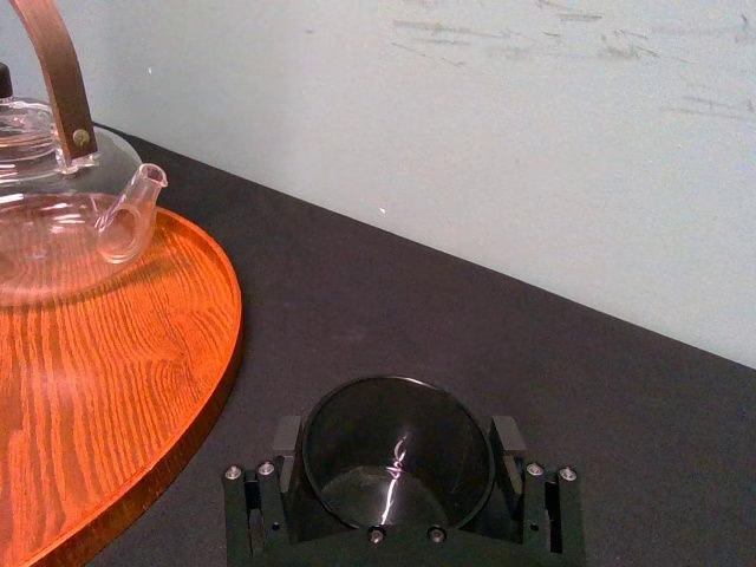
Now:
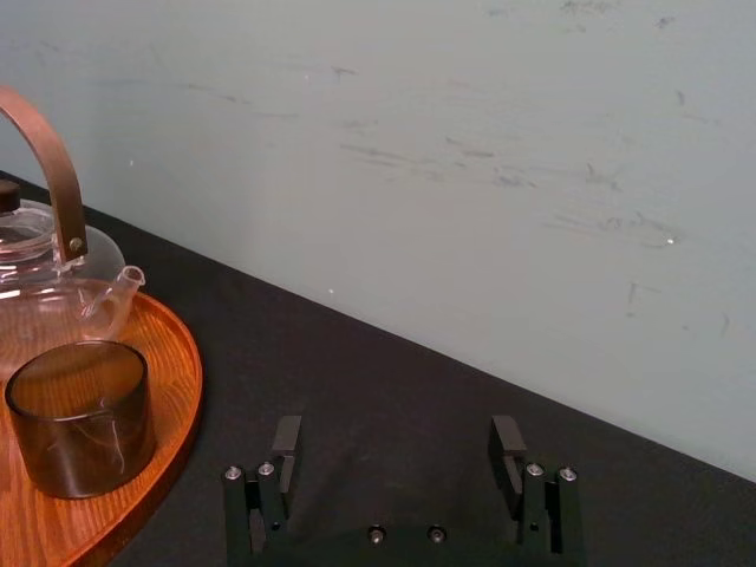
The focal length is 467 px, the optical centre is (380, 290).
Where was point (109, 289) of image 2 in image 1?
[125, 196]
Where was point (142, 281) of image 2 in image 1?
[164, 183]
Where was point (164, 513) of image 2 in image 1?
[203, 459]
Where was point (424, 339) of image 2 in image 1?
[494, 264]
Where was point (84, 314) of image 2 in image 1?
[99, 227]
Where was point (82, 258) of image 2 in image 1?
[90, 157]
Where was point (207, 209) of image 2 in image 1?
[238, 120]
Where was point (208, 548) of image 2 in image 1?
hidden
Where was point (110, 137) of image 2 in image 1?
[126, 40]
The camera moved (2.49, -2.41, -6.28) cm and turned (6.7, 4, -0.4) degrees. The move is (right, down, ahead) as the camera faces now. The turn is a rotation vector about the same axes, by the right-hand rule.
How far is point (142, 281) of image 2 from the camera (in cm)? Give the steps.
In image 1: (164, 183)
Lens distortion: small
Corrected for the turn = (164, 183) rotated by (-6.7, -4, 0.4) degrees = (129, 235)
Shift in y = 235 − 281 = -46 px
Pixels from centre = 235 − 290 = -55 px
Depth = (focal length × move down − pixels from centre × move ahead) ÷ shift = (467 × (-2.41) − (-55) × (-6.28)) ÷ (-46) = (-1125.47 − 345.4) ÷ (-46) = -1470.87 ÷ (-46) = 32.0 cm
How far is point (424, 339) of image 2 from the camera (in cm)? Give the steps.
In image 1: (494, 264)
Lens distortion: small
Corrected for the turn = (494, 264) rotated by (-6.7, -4, 0.4) degrees = (460, 319)
Shift in x = 460 − 424 = 36 px
Pixels from centre = 460 − 380 = 80 px
Depth = (focal length × move right − pixels from centre × move ahead) ÷ shift = (467 × 2.49 − 80 × (-6.28)) ÷ 36 = (1162.83 − (-502.4)) ÷ 36 = 1665.23 ÷ 36 = 46.3 cm
